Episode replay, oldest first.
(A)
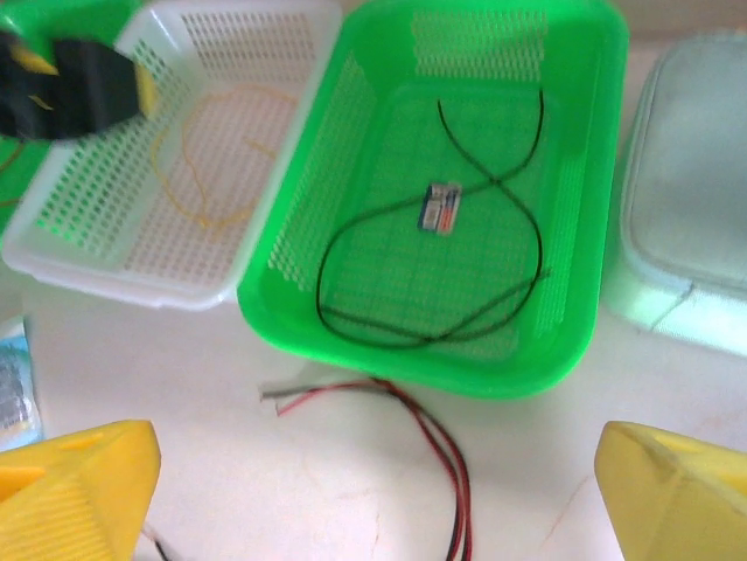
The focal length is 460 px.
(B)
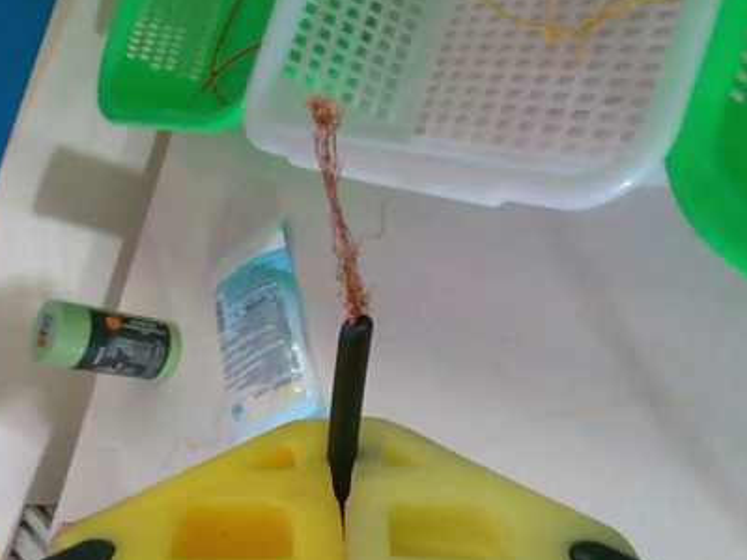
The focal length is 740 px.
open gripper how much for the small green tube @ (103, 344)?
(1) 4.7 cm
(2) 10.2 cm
1
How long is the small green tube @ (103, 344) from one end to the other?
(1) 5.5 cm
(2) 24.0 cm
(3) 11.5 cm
3
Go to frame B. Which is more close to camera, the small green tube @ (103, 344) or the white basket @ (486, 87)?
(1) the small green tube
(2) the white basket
2
